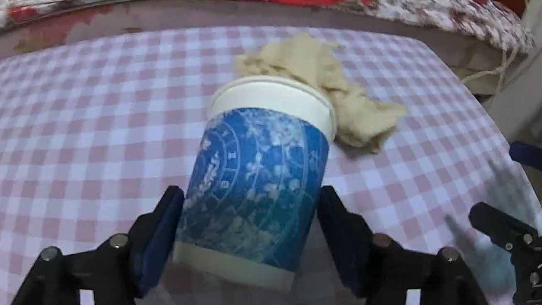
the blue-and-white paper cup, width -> 5.3 cm.
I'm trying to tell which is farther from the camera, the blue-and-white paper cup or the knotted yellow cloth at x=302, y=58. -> The knotted yellow cloth.
